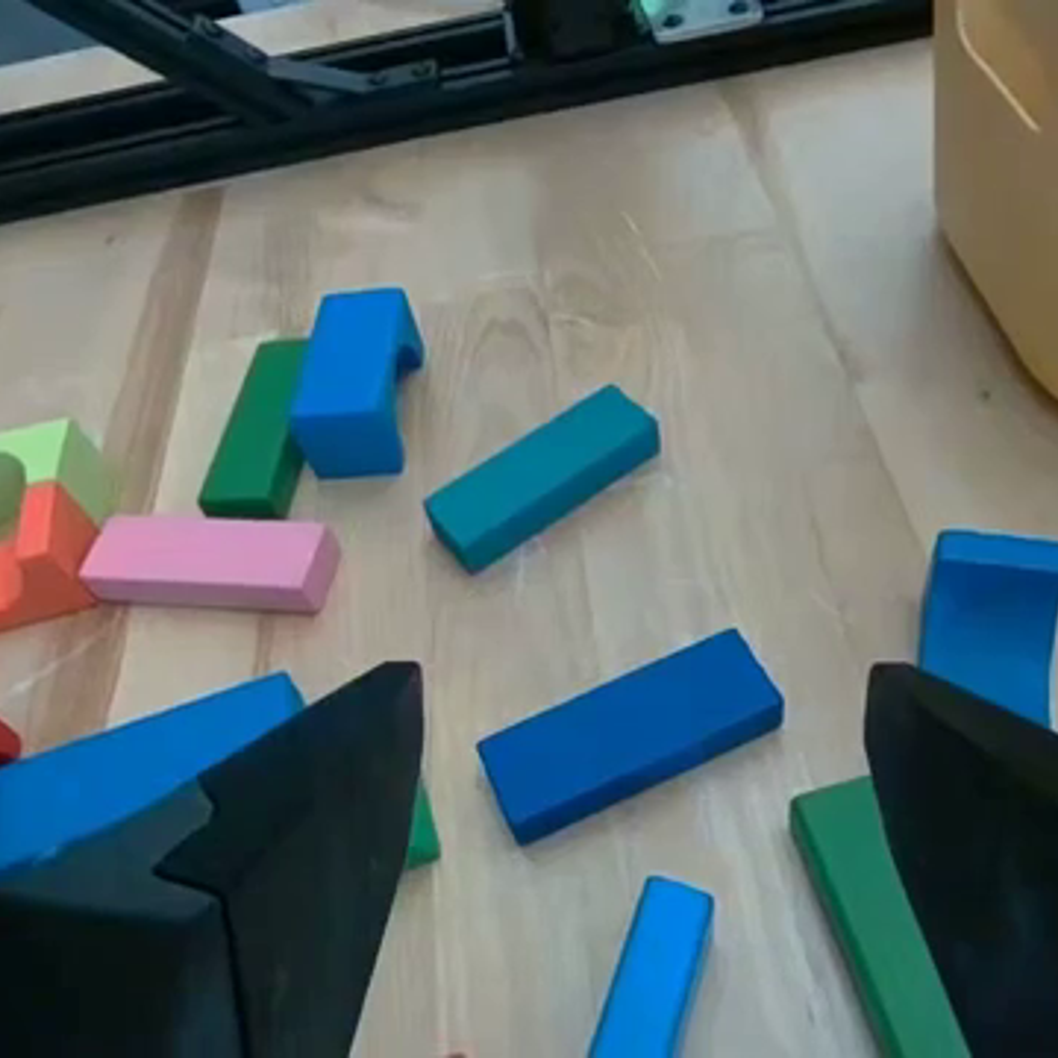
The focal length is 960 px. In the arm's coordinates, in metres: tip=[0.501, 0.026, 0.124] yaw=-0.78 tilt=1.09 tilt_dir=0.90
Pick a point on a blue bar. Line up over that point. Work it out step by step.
Blue bar: at (662, 953)
Spot straight below the gripper: (729, 999)
Error right in the picture ≈ -0.011 m
Error up in the picture ≈ 0.003 m
Picture right, in the arm's axes = (cos(yaw), sin(yaw)) = (cos(-0.78), sin(-0.78)) = (0.711, -0.703)
Picture up, in the arm's axes = (-sin(yaw), cos(yaw)) = (0.703, 0.711)
Move = error right × picture right + error up × picture up = -0.011 × (0.711, -0.703) + 0.003 × (0.703, 0.711) = (-0.006, 0.010) m
Target = tip + move = (0.501, 0.026) + (-0.006, 0.010) = (0.495, 0.036) m
Distance to move = √((-0.006)² + 0.010²) = 0.012 m
Lined up before the move (within 0.02 m)? 0.012 < 0.02, so yes
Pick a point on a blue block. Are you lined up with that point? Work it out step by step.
Blue block: at (689, 706)
Spot straight below the gripper: (729, 999)
Error right in the picture ≈ -0.002 m
Error up in the picture ≈ 0.062 m
Picture right, in the arm's axes = (cos(yaw), sin(yaw)) = (cos(-0.78), sin(-0.78)) = (0.711, -0.703)
Picture up, in the arm's axes = (-sin(yaw), cos(yaw)) = (0.703, 0.711)
Move = error right × picture right + error up × picture up = -0.002 × (0.711, -0.703) + 0.062 × (0.703, 0.711) = (0.042, 0.045) m
Target = tip + move = (0.501, 0.026) + (0.042, 0.045) = (0.543, 0.071) m
Distance to move = √(0.042² + 0.045²) = 0.062 m
Lined up (within 0.02 m)? 0.062 ≥ 0.02, so no
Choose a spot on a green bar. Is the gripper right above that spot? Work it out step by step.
Green bar: at (251, 474)
Spot straight below the gripper: (729, 999)
Error right in the picture ≈ -0.129 m
Error up in the picture ≈ 0.152 m
Picture right, in the arm's axes = (cos(yaw), sin(yaw)) = (cos(-0.78), sin(-0.78)) = (0.711, -0.703)
Picture up, in the arm's axes = (-sin(yaw), cos(yaw)) = (0.703, 0.711)
Move = error right × picture right + error up × picture up = -0.129 × (0.711, -0.703) + 0.152 × (0.703, 0.711) = (0.015, 0.199) m
Target = tip + move = (0.501, 0.026) + (0.015, 0.199) = (0.516, 0.225) m
Distance to move = √(0.015² + 0.199²) = 0.200 m
Lined up (within 0.02 m)? 0.200 ≥ 0.02, so no
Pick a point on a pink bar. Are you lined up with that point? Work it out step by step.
Pink bar: at (174, 559)
Spot straight below the gripper: (729, 999)
Error right in the picture ≈ -0.148 m
Error up in the picture ≈ 0.122 m
Picture right, in the arm's axes = (cos(yaw), sin(yaw)) = (cos(-0.78), sin(-0.78)) = (0.711, -0.703)
Picture up, in the arm's axes = (-sin(yaw), cos(yaw)) = (0.703, 0.711)
Move = error right × picture right + error up × picture up = -0.148 × (0.711, -0.703) + 0.122 × (0.703, 0.711) = (-0.019, 0.191) m
Target = tip + move = (0.501, 0.026) + (-0.019, 0.191) = (0.482, 0.217) m
Distance to move = √((-0.019)² + 0.191²) = 0.192 m
Lined up (within 0.02 m)? 0.192 ≥ 0.02, so no
